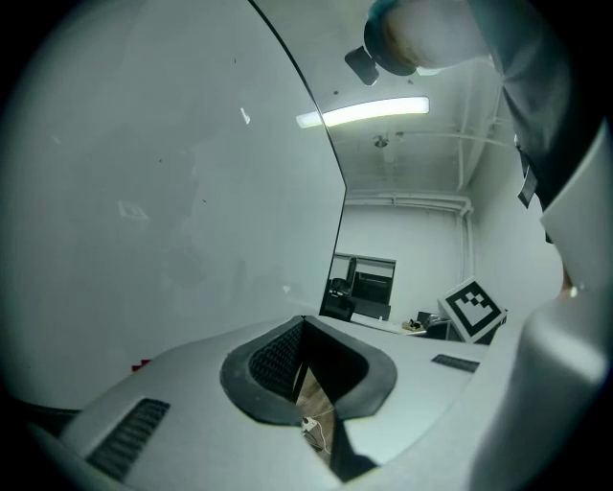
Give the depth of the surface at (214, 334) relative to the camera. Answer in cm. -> Close to 19.7 centimetres.
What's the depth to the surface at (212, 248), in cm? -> Somewhere near 19.3 centimetres.
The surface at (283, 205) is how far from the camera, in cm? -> Roughly 33.5 centimetres from the viewpoint.
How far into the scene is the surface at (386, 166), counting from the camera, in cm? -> Estimated at 194.9 centimetres.
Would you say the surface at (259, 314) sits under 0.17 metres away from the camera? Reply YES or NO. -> NO
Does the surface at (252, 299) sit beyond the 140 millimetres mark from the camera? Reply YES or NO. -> YES
